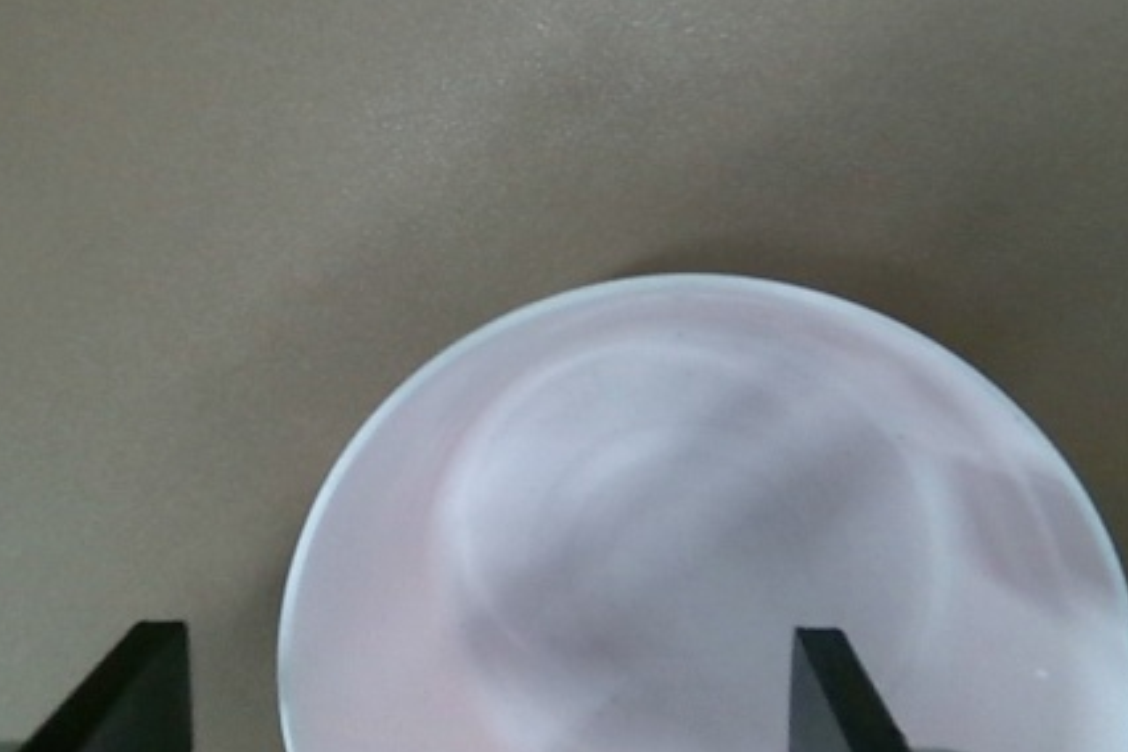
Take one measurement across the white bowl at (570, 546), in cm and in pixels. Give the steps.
True size ≈ 12.3 cm
Edges: (292, 579), (1121, 579)
Size in pixels = 1121 − 292 = 829 px
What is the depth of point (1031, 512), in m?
0.158
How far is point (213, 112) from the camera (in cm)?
18.4
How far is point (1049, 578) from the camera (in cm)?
15.9
